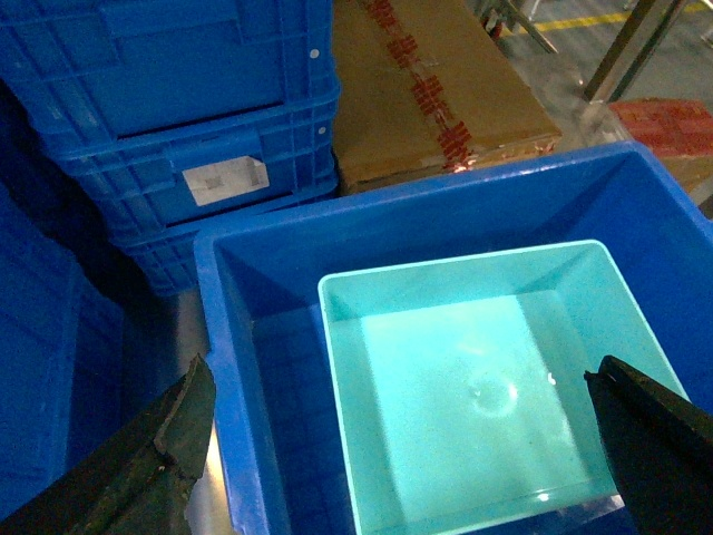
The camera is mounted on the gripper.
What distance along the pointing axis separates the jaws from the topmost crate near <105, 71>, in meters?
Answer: Around 0.364 meters forward.
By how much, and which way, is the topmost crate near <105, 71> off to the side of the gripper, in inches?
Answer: Roughly 9.4 inches left.
